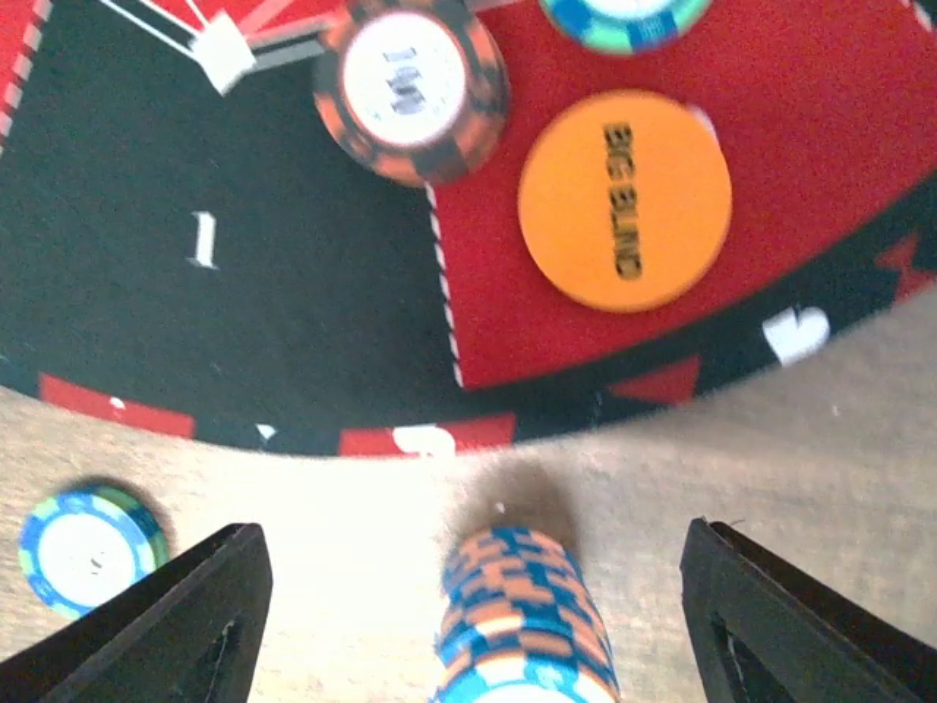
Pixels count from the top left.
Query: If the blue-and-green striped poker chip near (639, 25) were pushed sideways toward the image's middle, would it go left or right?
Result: Left.
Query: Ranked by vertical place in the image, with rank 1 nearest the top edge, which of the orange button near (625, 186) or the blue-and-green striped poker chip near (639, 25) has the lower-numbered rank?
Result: The blue-and-green striped poker chip.
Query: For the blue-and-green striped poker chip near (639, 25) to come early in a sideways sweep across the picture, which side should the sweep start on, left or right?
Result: Right.
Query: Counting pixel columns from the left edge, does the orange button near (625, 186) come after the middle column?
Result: Yes.
